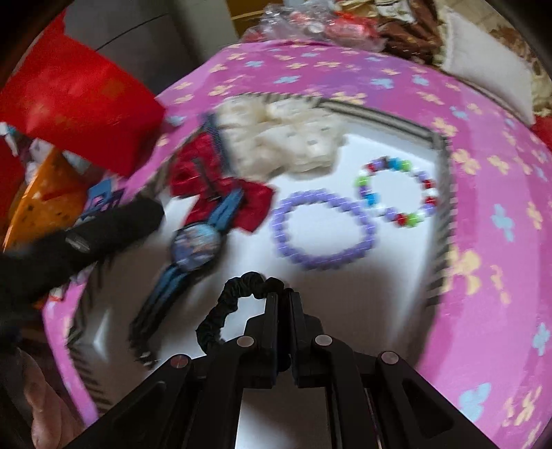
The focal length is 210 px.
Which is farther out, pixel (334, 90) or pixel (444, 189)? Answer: Pixel (334, 90).
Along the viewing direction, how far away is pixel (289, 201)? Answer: 15.8 centimeters.
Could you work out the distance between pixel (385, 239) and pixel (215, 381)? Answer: 13.0 centimeters.
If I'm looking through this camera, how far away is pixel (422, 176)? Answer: 14.4 centimeters.
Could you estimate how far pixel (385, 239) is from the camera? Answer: 13.2 centimeters.
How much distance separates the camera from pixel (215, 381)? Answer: 5.5 centimeters.
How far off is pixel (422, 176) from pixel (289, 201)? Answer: 11.9 centimeters.
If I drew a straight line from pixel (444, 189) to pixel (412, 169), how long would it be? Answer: 4.2 centimeters.
